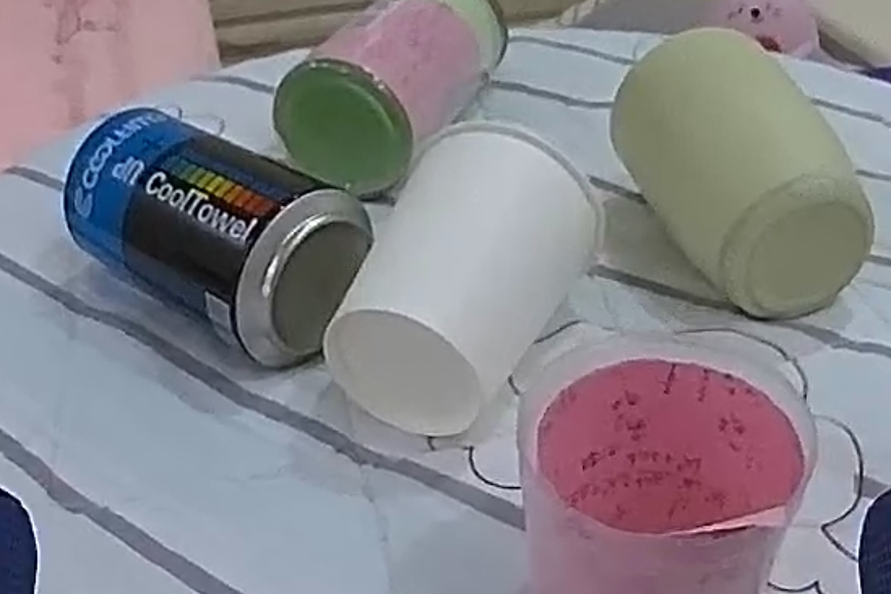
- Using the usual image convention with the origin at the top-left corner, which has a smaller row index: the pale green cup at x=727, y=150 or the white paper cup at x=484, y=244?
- The pale green cup.
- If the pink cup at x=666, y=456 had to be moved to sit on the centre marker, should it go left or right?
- Left.
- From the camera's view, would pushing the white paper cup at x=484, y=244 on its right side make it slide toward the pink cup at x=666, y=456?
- No.
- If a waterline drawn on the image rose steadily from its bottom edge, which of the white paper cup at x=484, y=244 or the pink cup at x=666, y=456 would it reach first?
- The pink cup.
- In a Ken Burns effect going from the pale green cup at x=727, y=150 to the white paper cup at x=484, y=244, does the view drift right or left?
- Left.
